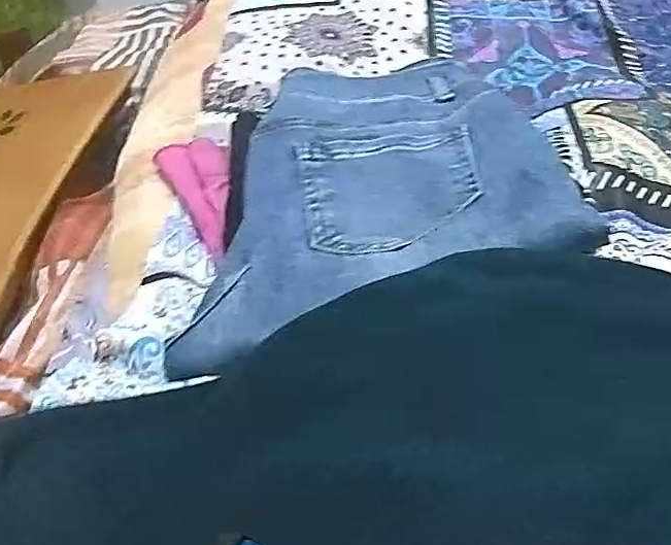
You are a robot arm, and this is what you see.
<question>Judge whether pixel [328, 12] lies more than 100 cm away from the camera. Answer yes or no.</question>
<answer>no</answer>
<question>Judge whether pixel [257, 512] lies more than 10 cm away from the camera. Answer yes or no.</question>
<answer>yes</answer>
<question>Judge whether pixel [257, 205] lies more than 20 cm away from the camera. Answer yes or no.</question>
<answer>yes</answer>
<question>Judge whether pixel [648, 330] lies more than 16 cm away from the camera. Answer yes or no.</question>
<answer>yes</answer>
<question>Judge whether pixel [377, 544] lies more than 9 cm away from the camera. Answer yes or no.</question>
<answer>yes</answer>
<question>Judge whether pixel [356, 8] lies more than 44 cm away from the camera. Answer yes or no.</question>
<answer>yes</answer>
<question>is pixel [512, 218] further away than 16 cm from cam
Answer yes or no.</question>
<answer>yes</answer>
